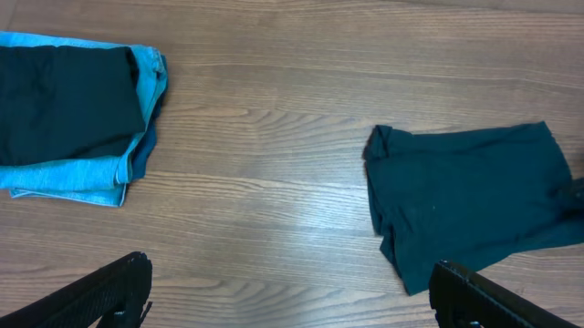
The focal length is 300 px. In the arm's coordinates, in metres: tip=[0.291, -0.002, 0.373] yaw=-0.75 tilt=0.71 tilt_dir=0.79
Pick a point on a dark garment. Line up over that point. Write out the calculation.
Dark garment: pixel (71, 115)
Spot straight below the gripper: (283, 248)
Gap right in the image ≈ -0.293 m
Gap up in the image ≈ 0.171 m
Image right, in the arm's axes = (cos(yaw), sin(yaw)) = (cos(-0.75), sin(-0.75)) = (0.732, -0.682)
Image up, in the arm's axes = (-sin(yaw), cos(yaw)) = (0.682, 0.732)
Move = gap right × image right + gap up × image up = -0.293 × (0.732, -0.682) + 0.171 × (0.682, 0.732) = (-0.098, 0.325) m
Target = tip + move = (0.291, -0.002) + (-0.098, 0.325) = (0.193, 0.323) m
Distance to move = √((-0.098)² + 0.325²) = 0.339 m
Lined up already (within 0.02 m)? 0.339 ≥ 0.02, so no
